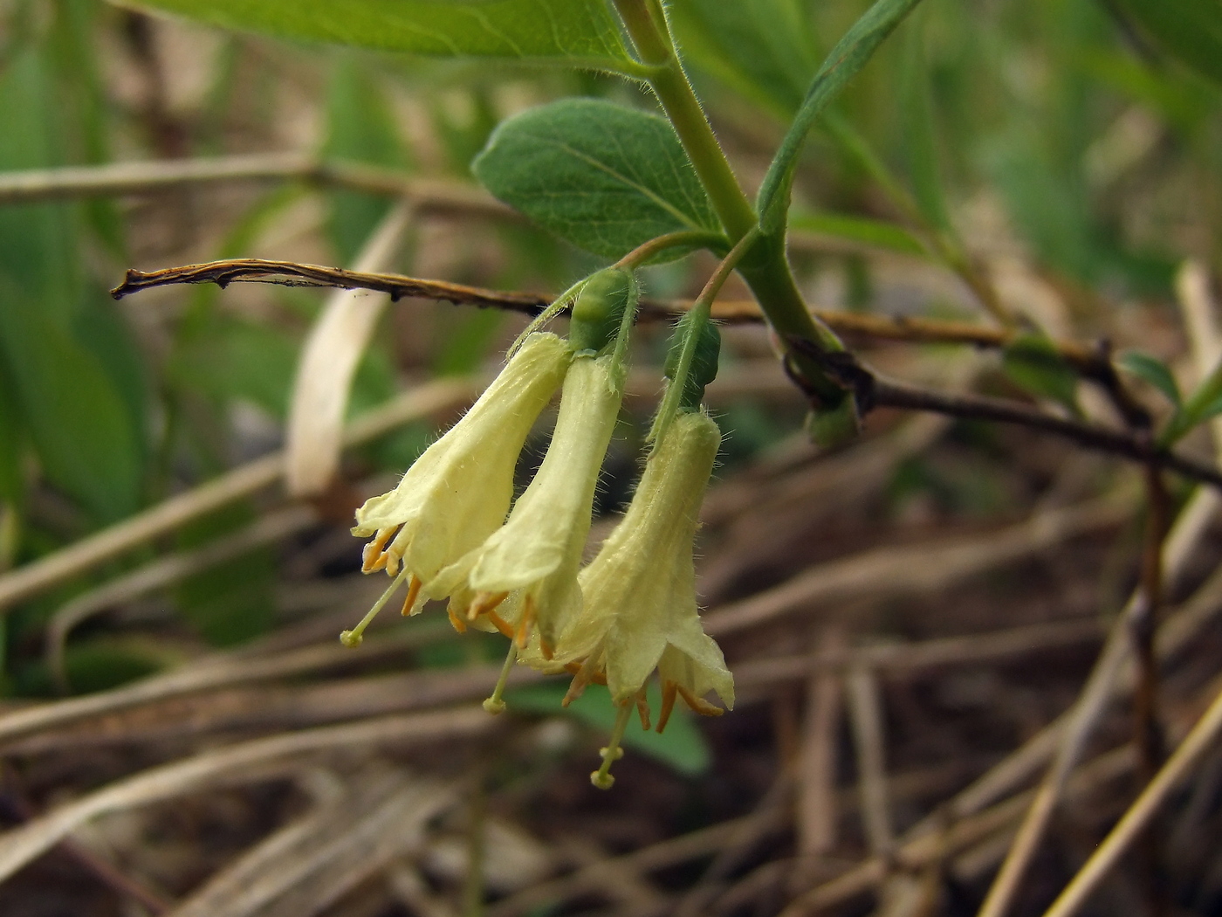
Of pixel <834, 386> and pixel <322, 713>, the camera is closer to pixel <834, 386>.
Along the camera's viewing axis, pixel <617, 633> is 69 mm out.
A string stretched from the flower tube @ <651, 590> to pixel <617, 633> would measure 3 mm.
